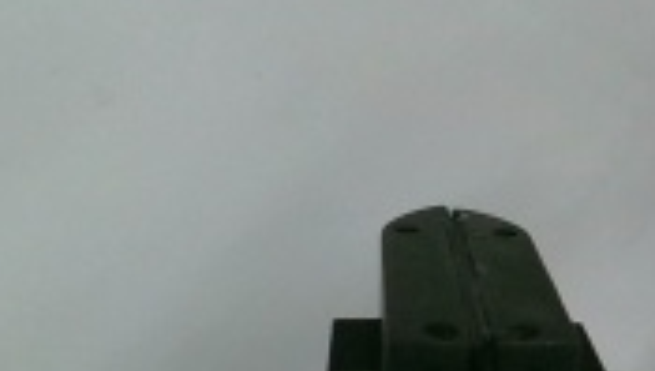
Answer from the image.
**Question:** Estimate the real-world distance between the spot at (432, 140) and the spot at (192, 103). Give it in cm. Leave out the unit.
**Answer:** 8.1

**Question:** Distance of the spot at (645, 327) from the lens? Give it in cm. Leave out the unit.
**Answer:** 24.4

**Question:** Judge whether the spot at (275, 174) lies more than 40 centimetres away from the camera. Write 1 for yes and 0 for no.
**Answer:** 0

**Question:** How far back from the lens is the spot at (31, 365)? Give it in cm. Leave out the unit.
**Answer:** 23.4

